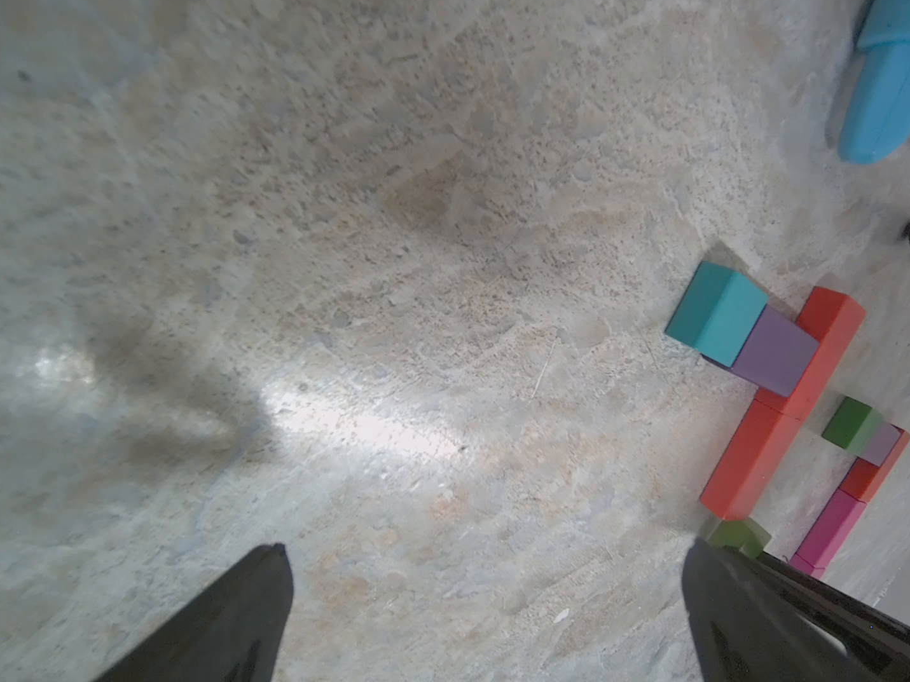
wrist-cam end effector alignment to the teal block at (x=718, y=313): right by 83 mm and up by 20 mm
the teal block at (x=718, y=313) observed depth: 154 mm
